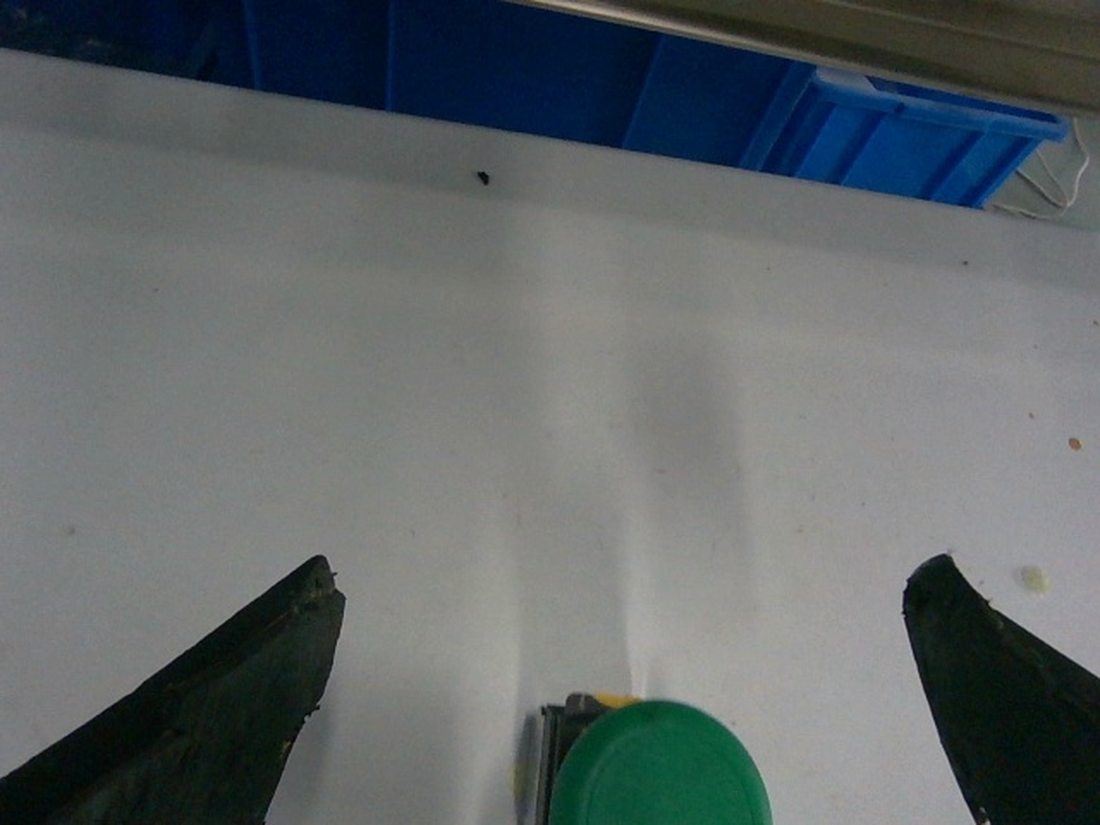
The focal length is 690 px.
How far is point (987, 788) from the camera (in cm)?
8.5
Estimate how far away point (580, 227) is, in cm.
25.8
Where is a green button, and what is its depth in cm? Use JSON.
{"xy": [655, 763], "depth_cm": 11.2}
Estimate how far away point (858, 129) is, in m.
0.648
